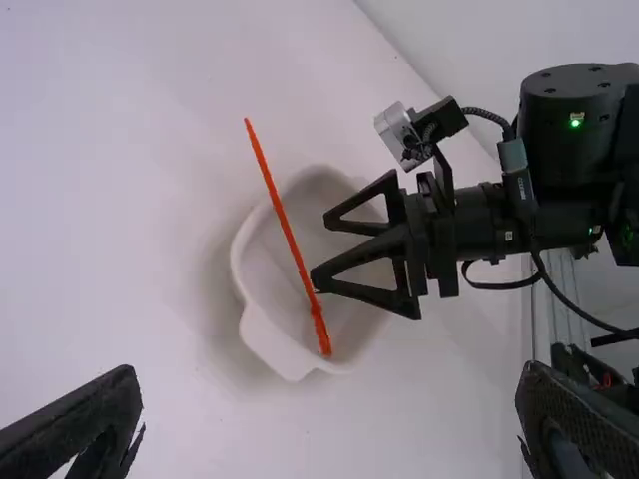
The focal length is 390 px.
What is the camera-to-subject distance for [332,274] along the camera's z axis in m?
0.272

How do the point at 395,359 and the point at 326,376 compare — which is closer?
the point at 326,376

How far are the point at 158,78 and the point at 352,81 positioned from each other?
1.073 feet

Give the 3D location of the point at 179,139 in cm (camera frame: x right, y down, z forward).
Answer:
(-13.0, -9.1, 34.0)

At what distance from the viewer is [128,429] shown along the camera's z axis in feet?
0.292

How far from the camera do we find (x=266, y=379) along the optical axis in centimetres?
28.8

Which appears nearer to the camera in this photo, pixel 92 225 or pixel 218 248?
pixel 92 225

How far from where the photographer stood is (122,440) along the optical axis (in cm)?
8.6

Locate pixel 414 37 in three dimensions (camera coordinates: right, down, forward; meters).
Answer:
(0.175, -0.417, 0.783)

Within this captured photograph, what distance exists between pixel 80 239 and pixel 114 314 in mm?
55

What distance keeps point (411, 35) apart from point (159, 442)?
818 millimetres

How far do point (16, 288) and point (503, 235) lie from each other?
12.09 inches

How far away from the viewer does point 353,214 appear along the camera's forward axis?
0.401 m

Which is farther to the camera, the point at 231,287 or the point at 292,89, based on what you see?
the point at 292,89

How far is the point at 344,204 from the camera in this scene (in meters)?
0.351

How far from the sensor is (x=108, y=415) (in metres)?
0.081

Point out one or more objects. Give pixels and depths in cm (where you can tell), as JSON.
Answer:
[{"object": "white dish", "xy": [255, 308], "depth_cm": 26.1}, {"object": "orange-red cable tie", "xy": [287, 234]}]

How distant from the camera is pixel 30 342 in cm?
21.1
